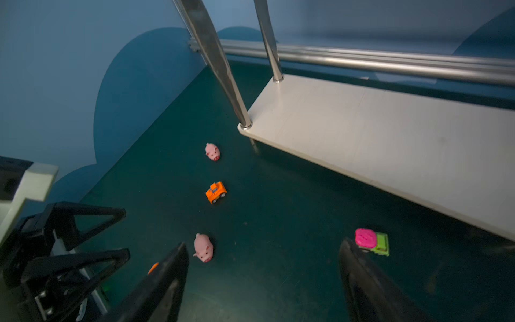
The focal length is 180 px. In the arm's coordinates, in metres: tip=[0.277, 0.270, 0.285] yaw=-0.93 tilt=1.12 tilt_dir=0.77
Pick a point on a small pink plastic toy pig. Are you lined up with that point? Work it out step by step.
Small pink plastic toy pig: pixel (202, 243)
Going straight down, the gripper lands at: (298, 277)
Error right in the picture ≈ -0.174 m
Error up in the picture ≈ 0.055 m
Picture right, in the arm's axes = (cos(yaw), sin(yaw)) = (cos(-0.93), sin(-0.93)) = (0.598, -0.802)
Picture up, in the arm's axes = (-sin(yaw), cos(yaw)) = (0.802, 0.598)
Move = error right × picture right + error up × picture up = -0.174 × (0.598, -0.802) + 0.055 × (0.802, 0.598) = (-0.060, 0.172) m
Goal = tip + move = (0.277, 0.270) + (-0.060, 0.172) = (0.217, 0.442) m
Distance to move = √((-0.060)² + 0.172²) = 0.182 m
Lined up (within 0.02 m)? 0.182 ≥ 0.02, so no
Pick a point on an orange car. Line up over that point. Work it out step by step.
Orange car: pixel (217, 191)
Going straight down, the gripper lands at: (298, 277)
Error right in the picture ≈ -0.157 m
Error up in the picture ≈ 0.153 m
Picture right, in the arm's axes = (cos(yaw), sin(yaw)) = (cos(-0.93), sin(-0.93)) = (0.598, -0.802)
Picture up, in the arm's axes = (-sin(yaw), cos(yaw)) = (0.802, 0.598)
Move = error right × picture right + error up × picture up = -0.157 × (0.598, -0.802) + 0.153 × (0.802, 0.598) = (0.029, 0.217) m
Goal = tip + move = (0.277, 0.270) + (0.029, 0.217) = (0.306, 0.487) m
Distance to move = √(0.029² + 0.217²) = 0.219 m
Lined up before moving (within 0.02 m)? 0.219 ≥ 0.02, so no
